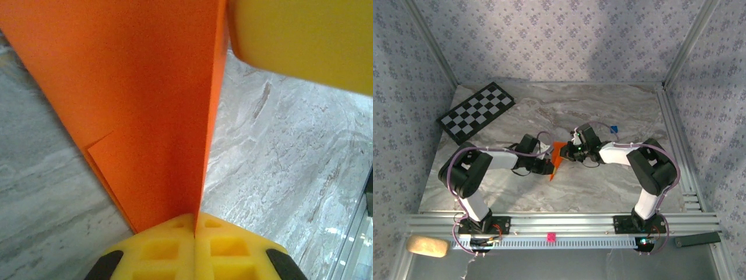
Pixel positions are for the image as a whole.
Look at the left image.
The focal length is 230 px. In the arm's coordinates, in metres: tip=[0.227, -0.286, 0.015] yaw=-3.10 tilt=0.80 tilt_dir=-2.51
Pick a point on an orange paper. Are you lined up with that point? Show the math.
Orange paper: pixel (146, 105)
Going straight down, the gripper lands at: (187, 223)
Error right in the picture ≈ -0.024 m
Error up in the picture ≈ 0.046 m
Picture right, in the arm's axes = (cos(yaw), sin(yaw)) = (cos(-3.10), sin(-3.10)) = (-0.999, -0.042)
Picture up, in the arm's axes = (-sin(yaw), cos(yaw)) = (0.042, -0.999)
Move = error right · picture right + error up · picture up = -0.024 · (-0.999, -0.042) + 0.046 · (0.042, -0.999) = (0.026, -0.045) m
Target = tip + move = (0.227, -0.286) + (0.026, -0.045) = (0.253, -0.331) m
Distance to move = √(0.026² + (-0.045)²) = 0.052 m
Lined up (within 0.02 m)? 0.052 ≥ 0.02, so no
